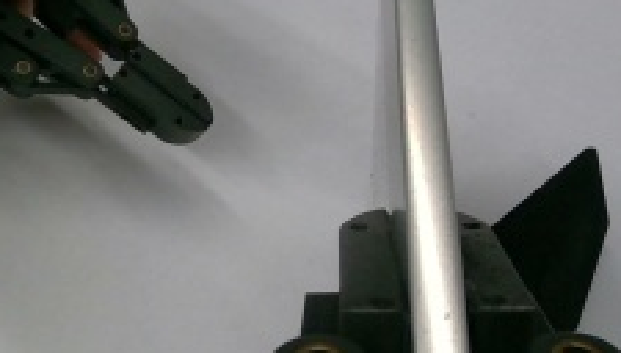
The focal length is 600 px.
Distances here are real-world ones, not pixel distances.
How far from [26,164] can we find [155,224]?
85 mm

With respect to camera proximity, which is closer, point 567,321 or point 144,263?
point 567,321

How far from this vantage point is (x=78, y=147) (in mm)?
310

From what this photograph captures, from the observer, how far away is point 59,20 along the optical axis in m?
0.247

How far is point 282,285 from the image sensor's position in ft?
0.816

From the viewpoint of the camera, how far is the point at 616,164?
0.808 ft

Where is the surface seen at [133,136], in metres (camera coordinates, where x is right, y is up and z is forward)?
(-0.087, 0.019, 0.308)

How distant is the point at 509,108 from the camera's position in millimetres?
271

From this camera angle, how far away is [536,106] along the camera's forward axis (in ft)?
0.881

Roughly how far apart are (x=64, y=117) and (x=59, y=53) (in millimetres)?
99

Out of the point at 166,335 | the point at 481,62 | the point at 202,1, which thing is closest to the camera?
the point at 166,335

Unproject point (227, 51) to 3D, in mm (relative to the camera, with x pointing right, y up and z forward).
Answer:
(-43, 65, 325)

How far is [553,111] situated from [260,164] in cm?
13.6

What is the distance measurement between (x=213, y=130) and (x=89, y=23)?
0.077 m

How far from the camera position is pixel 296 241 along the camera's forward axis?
0.258m

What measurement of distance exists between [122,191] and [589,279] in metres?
0.210

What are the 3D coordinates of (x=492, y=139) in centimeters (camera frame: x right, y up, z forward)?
(8.2, 1.6, 26.4)

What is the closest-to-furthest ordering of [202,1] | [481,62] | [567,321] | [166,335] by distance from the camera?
[567,321]
[166,335]
[481,62]
[202,1]

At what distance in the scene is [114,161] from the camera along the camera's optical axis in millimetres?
302

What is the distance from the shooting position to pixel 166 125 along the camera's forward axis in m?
0.245

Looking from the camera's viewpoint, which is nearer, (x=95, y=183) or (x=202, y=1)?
(x=95, y=183)

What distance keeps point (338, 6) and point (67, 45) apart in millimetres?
145

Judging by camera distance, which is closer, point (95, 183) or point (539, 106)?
point (539, 106)
